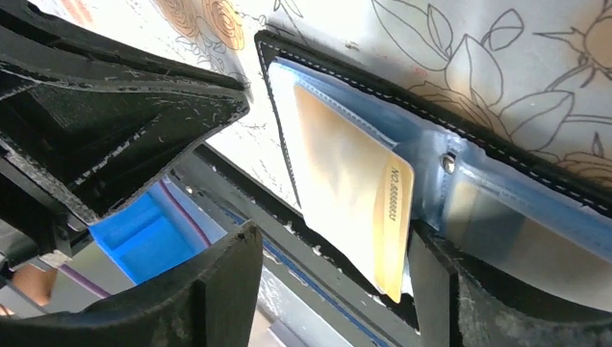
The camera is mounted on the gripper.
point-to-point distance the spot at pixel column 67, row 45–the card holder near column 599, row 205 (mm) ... 167
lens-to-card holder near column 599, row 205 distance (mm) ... 85
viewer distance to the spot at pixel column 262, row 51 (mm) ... 153
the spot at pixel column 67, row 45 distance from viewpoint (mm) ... 149
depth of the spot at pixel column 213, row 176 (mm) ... 346
